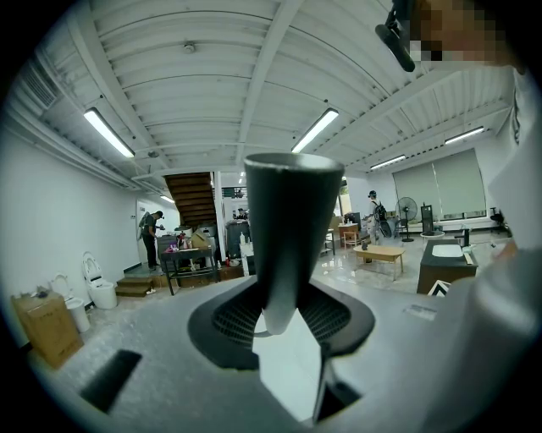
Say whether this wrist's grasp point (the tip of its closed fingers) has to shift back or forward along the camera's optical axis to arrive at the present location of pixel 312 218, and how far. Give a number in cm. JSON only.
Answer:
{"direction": "back", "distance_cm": 3.8}

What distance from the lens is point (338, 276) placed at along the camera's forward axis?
223.1 centimetres

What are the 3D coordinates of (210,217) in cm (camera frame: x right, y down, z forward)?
(-236.1, 11.3, 440.0)

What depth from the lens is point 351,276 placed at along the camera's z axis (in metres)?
2.077

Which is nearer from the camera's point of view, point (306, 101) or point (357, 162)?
point (306, 101)

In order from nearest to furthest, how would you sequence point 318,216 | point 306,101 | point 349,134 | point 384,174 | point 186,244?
1. point 318,216
2. point 306,101
3. point 349,134
4. point 186,244
5. point 384,174

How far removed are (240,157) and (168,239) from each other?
2.489 metres

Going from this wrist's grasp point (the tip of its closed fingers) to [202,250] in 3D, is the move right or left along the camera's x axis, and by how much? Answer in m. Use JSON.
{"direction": "left", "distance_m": 1.351}

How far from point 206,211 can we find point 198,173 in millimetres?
1526

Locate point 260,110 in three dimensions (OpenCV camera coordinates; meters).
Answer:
(-0.220, -1.598, 1.627)

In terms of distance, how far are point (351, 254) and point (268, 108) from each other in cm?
395.6

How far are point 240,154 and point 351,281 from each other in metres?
3.322

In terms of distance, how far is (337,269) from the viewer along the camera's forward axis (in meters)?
2.546

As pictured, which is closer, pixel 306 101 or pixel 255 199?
pixel 255 199

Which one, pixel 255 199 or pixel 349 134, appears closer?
pixel 255 199

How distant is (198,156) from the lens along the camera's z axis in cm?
254.2

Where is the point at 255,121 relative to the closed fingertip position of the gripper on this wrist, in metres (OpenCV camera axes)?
(-0.334, -1.620, 1.738)

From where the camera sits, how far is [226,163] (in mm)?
2942

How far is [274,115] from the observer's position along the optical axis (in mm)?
1762

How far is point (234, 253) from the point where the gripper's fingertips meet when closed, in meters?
3.203

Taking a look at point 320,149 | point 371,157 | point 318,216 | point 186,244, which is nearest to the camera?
point 318,216

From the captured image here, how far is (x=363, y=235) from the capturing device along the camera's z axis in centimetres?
451.3

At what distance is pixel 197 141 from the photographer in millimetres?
2033

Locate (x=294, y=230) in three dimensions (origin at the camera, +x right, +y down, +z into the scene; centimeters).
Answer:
(1.2, 1.0, 7.7)

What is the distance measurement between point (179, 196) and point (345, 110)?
4.660 meters

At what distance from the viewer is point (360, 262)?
2.602m

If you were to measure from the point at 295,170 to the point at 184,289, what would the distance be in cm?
320.5
